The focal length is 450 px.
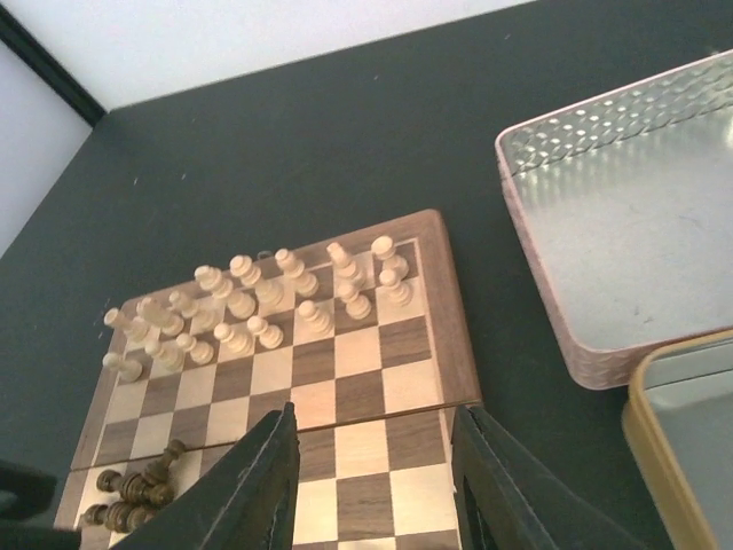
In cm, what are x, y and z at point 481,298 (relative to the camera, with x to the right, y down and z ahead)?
(7.9, 1.5, 29.8)

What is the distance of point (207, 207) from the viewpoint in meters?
0.473

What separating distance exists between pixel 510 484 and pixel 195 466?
267 millimetres

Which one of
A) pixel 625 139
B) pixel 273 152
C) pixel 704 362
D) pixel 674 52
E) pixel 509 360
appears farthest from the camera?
pixel 273 152

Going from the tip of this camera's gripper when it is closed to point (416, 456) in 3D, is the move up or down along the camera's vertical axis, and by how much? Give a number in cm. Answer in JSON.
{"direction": "down", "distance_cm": 6.1}

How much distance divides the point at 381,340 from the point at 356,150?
22.2 cm

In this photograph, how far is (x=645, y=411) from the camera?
7.15 inches

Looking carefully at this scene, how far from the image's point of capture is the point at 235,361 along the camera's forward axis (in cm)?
31.3

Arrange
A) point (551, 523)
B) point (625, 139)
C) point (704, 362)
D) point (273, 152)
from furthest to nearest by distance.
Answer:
1. point (273, 152)
2. point (625, 139)
3. point (704, 362)
4. point (551, 523)

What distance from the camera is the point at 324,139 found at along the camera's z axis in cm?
46.2

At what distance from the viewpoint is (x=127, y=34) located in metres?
0.643

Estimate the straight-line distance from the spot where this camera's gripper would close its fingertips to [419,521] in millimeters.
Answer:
151

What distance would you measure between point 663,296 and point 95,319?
474 mm

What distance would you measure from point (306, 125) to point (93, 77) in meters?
0.474

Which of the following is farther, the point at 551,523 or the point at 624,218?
the point at 624,218

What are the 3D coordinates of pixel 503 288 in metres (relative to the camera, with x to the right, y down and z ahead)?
(0.093, 0.008, 0.296)

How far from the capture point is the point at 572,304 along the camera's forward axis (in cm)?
26.8

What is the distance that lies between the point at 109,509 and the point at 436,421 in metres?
0.205

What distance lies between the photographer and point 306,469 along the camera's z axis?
25.2cm

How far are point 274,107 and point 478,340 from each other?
15.58 inches

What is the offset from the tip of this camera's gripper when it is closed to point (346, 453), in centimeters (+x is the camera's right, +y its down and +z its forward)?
(-1.1, 6.5, 15.2)

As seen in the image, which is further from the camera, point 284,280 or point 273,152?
point 273,152

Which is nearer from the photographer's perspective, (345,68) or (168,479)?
(168,479)

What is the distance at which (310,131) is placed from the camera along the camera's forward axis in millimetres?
480

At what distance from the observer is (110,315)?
34.7 cm

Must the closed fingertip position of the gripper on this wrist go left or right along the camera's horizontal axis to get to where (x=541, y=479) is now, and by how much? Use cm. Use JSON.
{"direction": "right", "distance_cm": 2.2}

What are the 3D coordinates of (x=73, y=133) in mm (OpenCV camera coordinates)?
(-492, -244, 757)
